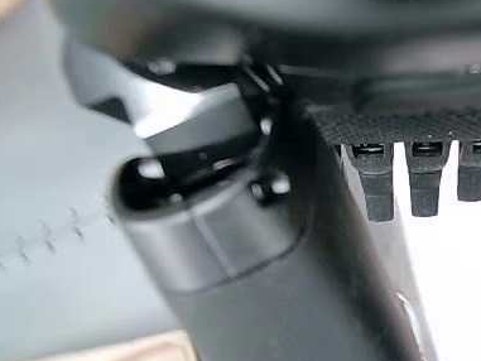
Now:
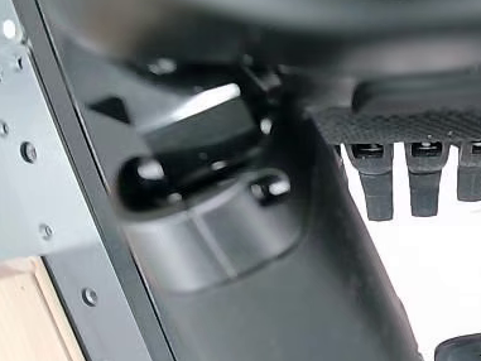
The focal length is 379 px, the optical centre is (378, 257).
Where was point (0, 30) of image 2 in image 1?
hidden
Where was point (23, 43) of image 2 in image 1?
hidden
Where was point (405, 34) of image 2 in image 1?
on the gripper
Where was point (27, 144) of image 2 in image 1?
hidden
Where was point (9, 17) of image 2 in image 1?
hidden
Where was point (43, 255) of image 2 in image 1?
hidden
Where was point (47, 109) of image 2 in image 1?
hidden
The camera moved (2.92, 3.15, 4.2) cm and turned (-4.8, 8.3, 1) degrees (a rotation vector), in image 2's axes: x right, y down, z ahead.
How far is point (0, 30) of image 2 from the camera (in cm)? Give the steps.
Match in image 1: hidden, so can't triangulate
Depth ~ 20.9 cm
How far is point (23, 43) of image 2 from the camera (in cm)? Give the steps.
Match in image 1: hidden, so can't triangulate
Depth ~ 21.9 cm
